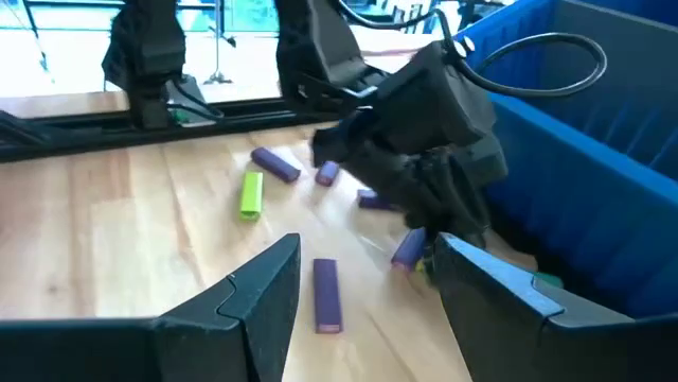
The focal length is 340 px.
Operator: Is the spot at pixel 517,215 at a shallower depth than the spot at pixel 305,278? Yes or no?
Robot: no
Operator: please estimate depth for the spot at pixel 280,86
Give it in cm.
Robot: 29.5cm
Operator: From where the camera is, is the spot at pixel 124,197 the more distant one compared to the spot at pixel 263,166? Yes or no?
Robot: no
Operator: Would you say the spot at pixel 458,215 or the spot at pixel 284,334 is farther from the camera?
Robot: the spot at pixel 458,215
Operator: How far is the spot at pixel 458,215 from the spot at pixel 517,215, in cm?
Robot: 18.2cm
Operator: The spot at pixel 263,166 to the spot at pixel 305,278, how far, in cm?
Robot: 19.3cm
